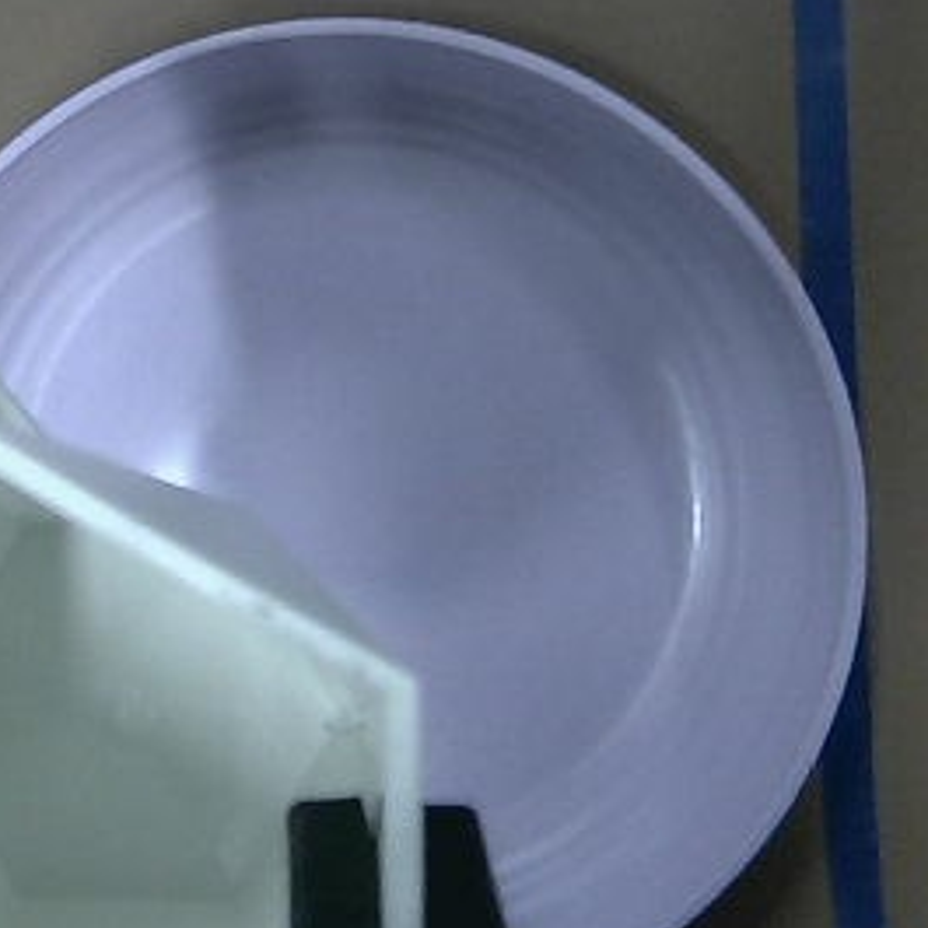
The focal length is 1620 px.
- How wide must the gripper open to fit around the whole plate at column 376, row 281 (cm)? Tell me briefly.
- Somewhere near 11.2 cm.
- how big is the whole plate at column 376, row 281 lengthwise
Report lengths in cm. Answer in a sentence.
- I'd put the whole plate at column 376, row 281 at 18.2 cm.
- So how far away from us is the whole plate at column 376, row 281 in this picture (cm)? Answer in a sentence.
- It's 33.0 cm away.
